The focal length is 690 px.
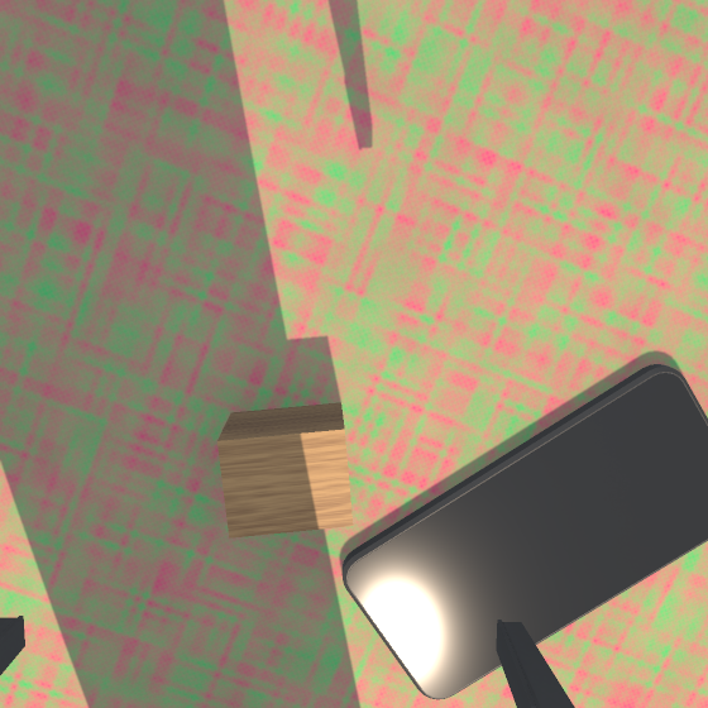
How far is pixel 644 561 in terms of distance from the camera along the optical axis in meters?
0.262

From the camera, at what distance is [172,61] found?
0.230 m

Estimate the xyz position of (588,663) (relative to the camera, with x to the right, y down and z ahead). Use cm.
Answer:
(9.4, 12.4, 27.8)

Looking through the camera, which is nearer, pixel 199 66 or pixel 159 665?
pixel 199 66

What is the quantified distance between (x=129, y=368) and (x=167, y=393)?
0.63 inches

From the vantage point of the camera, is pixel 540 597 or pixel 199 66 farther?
pixel 540 597

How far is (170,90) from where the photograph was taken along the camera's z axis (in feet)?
0.760

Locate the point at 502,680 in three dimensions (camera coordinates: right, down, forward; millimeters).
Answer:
(60, 131, 277)

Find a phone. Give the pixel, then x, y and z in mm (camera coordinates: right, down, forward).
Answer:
(540, 532), at (70, 67, 258)

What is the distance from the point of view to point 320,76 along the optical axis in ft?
0.765

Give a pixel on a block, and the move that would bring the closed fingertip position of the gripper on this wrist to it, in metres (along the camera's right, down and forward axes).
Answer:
(285, 470), offset (-0.005, -0.013, 0.095)

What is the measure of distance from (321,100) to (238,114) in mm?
29

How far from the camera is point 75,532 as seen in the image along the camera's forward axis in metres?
0.258

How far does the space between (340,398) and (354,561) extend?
61 mm

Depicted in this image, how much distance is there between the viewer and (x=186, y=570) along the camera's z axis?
0.861 ft

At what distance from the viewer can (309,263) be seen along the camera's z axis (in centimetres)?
24.4

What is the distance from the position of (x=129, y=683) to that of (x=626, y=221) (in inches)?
10.09

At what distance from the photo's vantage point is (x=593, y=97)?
9.40 inches
